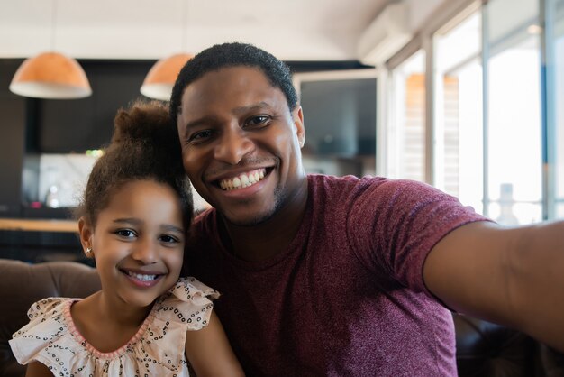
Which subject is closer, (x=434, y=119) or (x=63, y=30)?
(x=434, y=119)

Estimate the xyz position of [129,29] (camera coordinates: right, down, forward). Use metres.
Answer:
(-1.71, -1.78, 5.62)

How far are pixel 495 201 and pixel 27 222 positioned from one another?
3489mm

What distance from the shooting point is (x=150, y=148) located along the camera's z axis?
124 cm

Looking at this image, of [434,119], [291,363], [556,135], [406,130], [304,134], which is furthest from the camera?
[406,130]

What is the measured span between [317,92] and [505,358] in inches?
182

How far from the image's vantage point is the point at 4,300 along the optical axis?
1.44m

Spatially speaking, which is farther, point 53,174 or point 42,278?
point 53,174

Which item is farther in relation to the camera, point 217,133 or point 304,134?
point 304,134

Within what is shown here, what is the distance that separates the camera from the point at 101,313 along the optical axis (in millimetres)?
1236

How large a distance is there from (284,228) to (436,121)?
3382mm

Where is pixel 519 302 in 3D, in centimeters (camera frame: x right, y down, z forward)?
(27, 13, 58)

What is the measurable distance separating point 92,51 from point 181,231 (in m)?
5.25

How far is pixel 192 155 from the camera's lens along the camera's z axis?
113cm

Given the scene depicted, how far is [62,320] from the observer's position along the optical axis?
3.98 feet

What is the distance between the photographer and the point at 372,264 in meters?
0.90

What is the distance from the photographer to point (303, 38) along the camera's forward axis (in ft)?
18.5

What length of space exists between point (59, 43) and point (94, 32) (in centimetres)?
43

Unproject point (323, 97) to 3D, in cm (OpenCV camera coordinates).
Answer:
(49, -105, 582)

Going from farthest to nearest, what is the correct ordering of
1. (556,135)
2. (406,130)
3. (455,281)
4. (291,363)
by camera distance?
(406,130)
(556,135)
(291,363)
(455,281)

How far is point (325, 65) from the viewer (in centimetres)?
597

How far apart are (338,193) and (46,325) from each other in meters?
0.76

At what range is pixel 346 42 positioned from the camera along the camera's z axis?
570 centimetres
